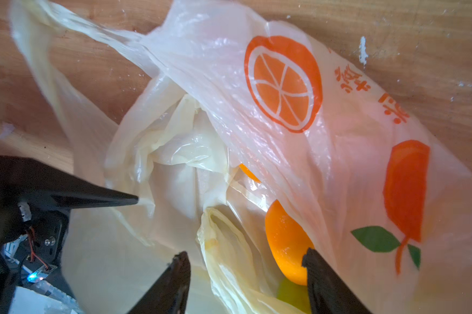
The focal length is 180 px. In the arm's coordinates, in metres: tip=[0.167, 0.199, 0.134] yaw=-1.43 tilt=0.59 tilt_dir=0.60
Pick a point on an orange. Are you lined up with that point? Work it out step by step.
Orange: at (289, 241)
Going straight down, the gripper lands at: (269, 221)
Error right in the image ≈ 0.018 m
Error up in the image ≈ -0.012 m
Image right, in the arm's axes = (cos(yaw), sin(yaw)) = (cos(-1.43), sin(-1.43)) = (0.140, -0.990)
Image up, in the arm's axes = (-sin(yaw), cos(yaw)) = (0.990, 0.140)
Move = error right × image right + error up × image up = 0.018 × (0.140, -0.990) + (-0.012) × (0.990, 0.140) = (-0.009, -0.019) m
New position = tip + move = (0.167, 0.199) + (-0.009, -0.019) = (0.158, 0.180) m
Length of the move = √((-0.009)² + (-0.019)²) = 0.021 m
Lined up (within 0.02 m)? 0.021 ≥ 0.02, so no
